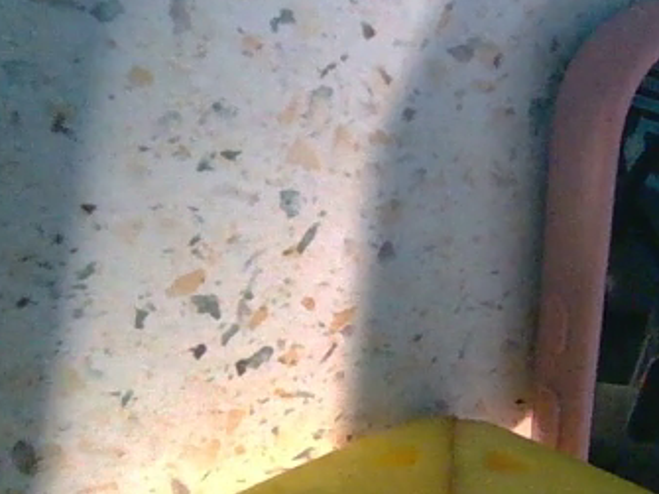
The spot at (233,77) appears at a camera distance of 70 mm.
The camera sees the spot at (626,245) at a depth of 87 mm.
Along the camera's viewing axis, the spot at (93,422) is 78 mm out.
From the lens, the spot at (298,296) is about 81 mm away.
